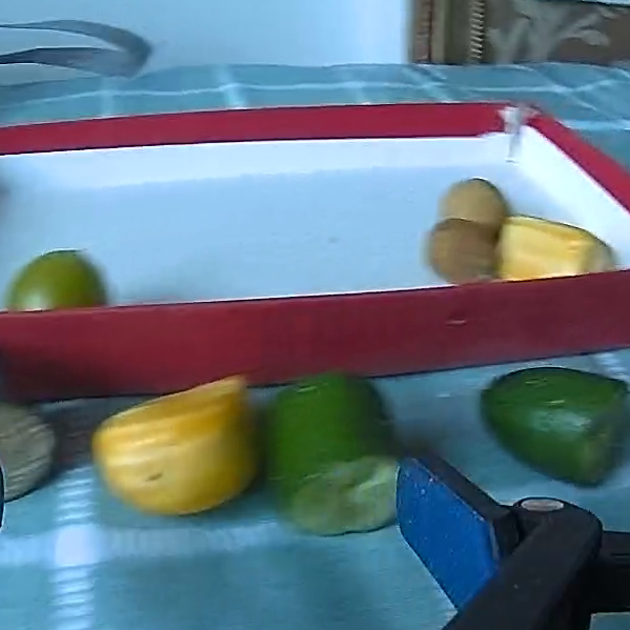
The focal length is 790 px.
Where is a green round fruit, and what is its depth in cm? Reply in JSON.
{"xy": [61, 279], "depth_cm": 24.6}
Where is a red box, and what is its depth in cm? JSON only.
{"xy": [253, 245], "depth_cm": 33.2}
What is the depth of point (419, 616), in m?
0.165
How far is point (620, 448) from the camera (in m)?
0.211
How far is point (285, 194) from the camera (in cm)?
37.9
